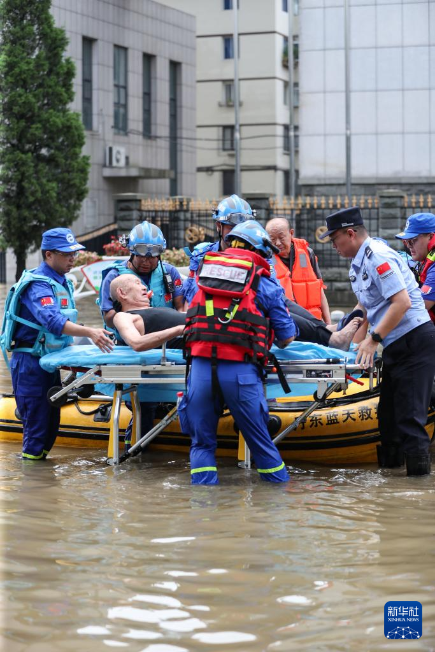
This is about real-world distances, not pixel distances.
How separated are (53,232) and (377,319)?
2378 millimetres

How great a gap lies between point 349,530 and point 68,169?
2325 centimetres

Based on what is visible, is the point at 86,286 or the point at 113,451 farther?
the point at 86,286

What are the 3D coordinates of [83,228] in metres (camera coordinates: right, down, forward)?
(-4.76, -3.46, 34.38)

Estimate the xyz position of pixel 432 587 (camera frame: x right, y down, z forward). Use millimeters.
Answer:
(952, 1160, 4305)

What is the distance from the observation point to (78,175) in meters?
27.3

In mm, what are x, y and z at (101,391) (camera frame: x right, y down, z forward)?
(-906, 515, 7582)

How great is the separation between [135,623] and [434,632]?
3.91 feet

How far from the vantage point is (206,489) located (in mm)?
6137

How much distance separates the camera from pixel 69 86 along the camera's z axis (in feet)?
88.3

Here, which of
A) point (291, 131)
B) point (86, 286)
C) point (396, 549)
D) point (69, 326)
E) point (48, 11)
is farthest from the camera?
point (291, 131)

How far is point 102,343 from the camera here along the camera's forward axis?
663 centimetres

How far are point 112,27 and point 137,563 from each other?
1298 inches

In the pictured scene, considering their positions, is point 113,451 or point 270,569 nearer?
point 270,569

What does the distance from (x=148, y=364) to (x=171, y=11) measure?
115ft

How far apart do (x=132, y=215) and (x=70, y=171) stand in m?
3.70

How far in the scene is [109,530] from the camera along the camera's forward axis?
17.2 ft

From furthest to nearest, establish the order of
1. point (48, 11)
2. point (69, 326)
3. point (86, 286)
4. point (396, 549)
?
point (48, 11)
point (86, 286)
point (69, 326)
point (396, 549)

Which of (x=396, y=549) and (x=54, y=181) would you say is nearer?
(x=396, y=549)

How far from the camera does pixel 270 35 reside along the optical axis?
44.9 metres

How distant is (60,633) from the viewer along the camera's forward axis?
12.4 feet

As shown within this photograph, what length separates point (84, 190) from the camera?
1092 inches

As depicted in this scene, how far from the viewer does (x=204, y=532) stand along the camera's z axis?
17.0ft
